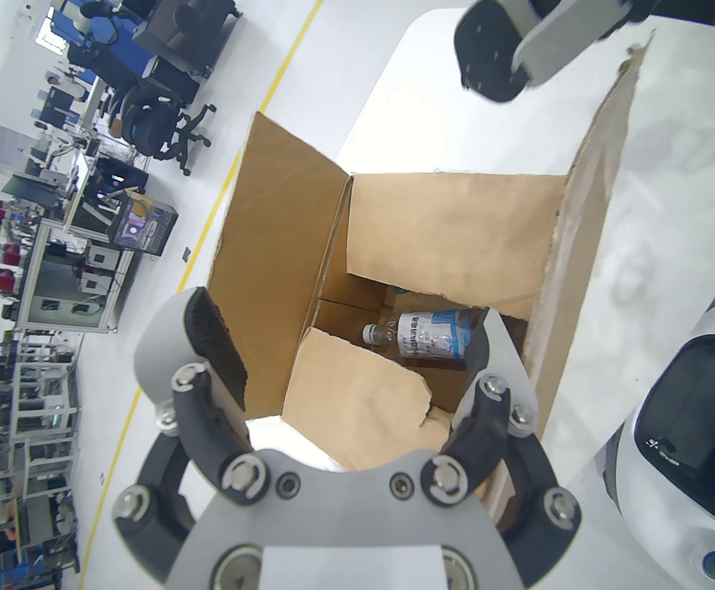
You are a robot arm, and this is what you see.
(1) distance camera the surface at (x=349, y=352)
[m] Return JSON.
Solution: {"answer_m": 0.280}
(2) What is the depth value of the surface at (x=309, y=390) (m)? Return JSON.
Solution: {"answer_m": 0.304}
(3) Which is closer to where the photo was taken from, the surface at (x=246, y=110) or the surface at (x=380, y=441)? Return JSON.
Solution: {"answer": "surface at (x=380, y=441)"}
(4) Which one is closer to the lens, the surface at (x=465, y=224) or the surface at (x=284, y=309), in this image? Return JSON.
Solution: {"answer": "surface at (x=465, y=224)"}
(5) depth of the surface at (x=310, y=415)
[m] Return JSON.
Solution: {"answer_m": 0.301}
(6) The surface at (x=284, y=309) from the surface at (x=309, y=390), distance (m)? Return JSON.
Solution: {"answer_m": 0.097}
